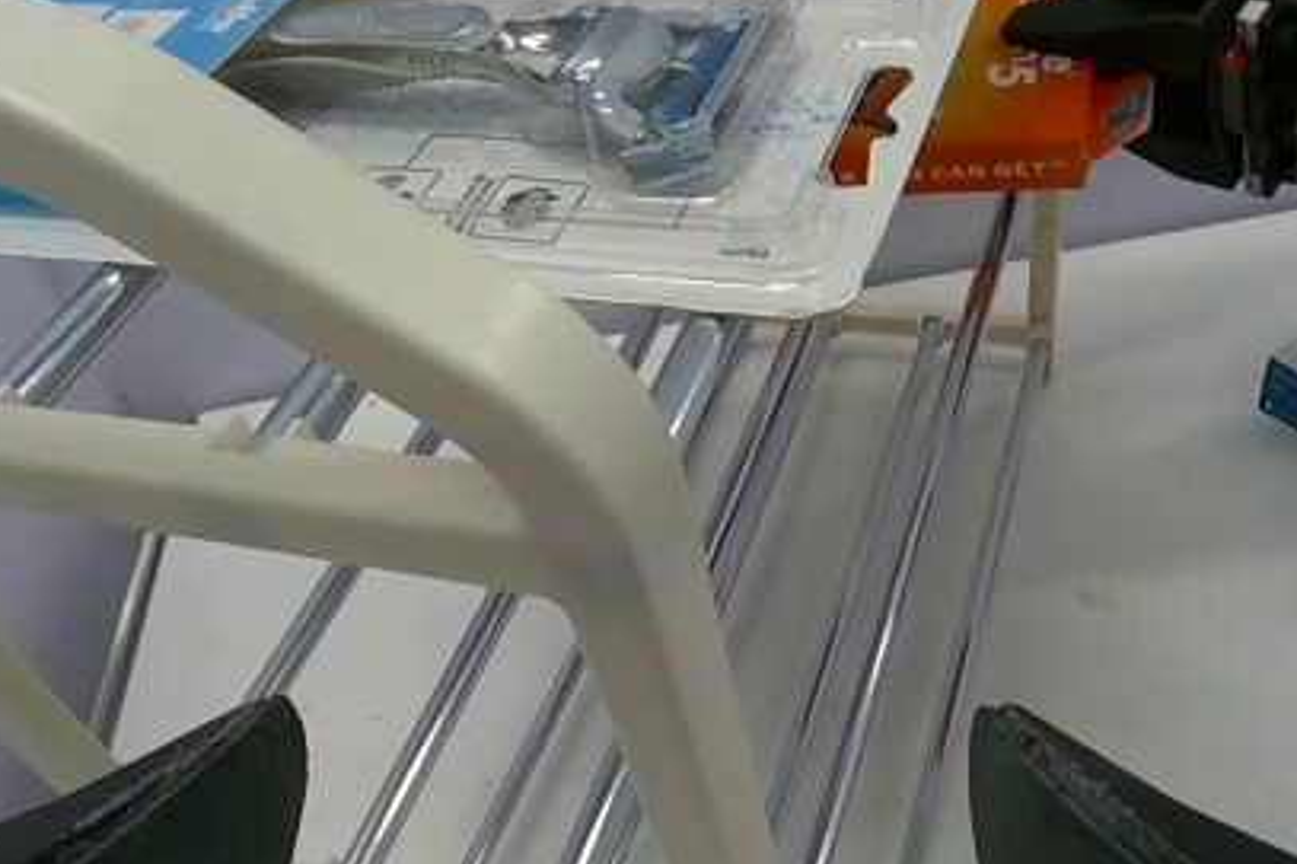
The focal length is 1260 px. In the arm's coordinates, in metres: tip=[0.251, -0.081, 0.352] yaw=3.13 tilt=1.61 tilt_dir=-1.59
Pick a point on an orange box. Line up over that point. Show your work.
Orange box: at (1024, 122)
Where the gripper would land: below the picture
Error right in the picture ~ 0.100 m
Error up in the picture ~ 0.310 m
Picture right, in the arm's axes = (cos(yaw), sin(yaw)) = (cos(3.13), sin(3.13)) = (-1.000, 0.012)
Picture up, in the arm's axes = (-sin(yaw), cos(yaw)) = (-0.012, -1.000)
Move = error right * picture right + error up * picture up = 0.100 * (-1.000, 0.012) + 0.310 * (-0.012, -1.000) = (-0.104, -0.309) m
New position = tip + move = (0.251, -0.081) + (-0.104, -0.309) = (0.147, -0.390) m
Distance to move = sqrt((-0.104)**2 + (-0.309)**2) = 0.326 m
Already lined up (within 0.02 m)? 0.326 >= 0.02, so no
